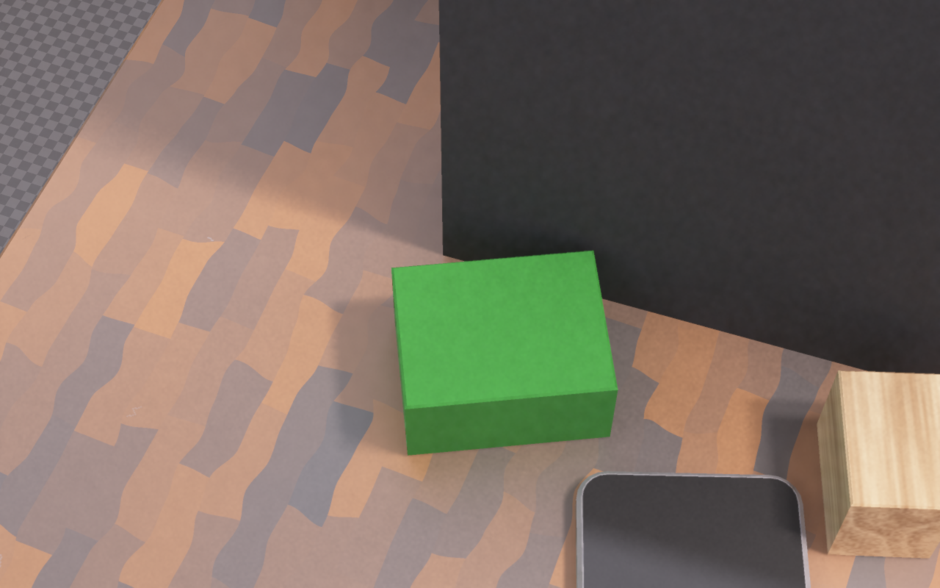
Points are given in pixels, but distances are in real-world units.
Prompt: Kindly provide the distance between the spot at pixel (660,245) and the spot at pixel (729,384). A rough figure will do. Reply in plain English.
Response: They're about 2 inches apart.

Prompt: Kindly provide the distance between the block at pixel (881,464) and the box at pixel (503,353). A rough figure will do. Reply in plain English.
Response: They're about 5 inches apart.

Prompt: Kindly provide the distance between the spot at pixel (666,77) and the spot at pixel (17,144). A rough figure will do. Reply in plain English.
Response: They're about 41 inches apart.

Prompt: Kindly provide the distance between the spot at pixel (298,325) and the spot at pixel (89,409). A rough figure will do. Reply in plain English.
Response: They're about 3 inches apart.

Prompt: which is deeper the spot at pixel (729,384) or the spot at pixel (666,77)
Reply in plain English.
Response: That's the spot at pixel (729,384).

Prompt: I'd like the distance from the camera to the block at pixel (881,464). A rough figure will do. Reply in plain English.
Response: The depth is 20 inches.

